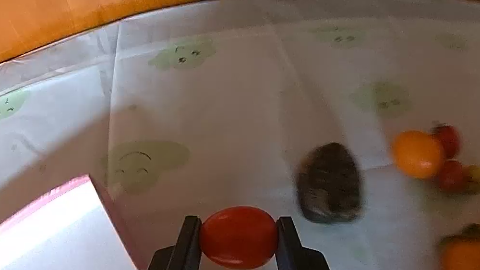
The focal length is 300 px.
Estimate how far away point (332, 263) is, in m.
0.166
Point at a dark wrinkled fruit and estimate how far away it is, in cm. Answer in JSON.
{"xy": [328, 177], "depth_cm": 16.7}
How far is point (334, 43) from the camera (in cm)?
28.8
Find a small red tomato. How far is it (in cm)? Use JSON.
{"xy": [445, 133], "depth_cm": 20.1}
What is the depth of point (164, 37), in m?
0.294
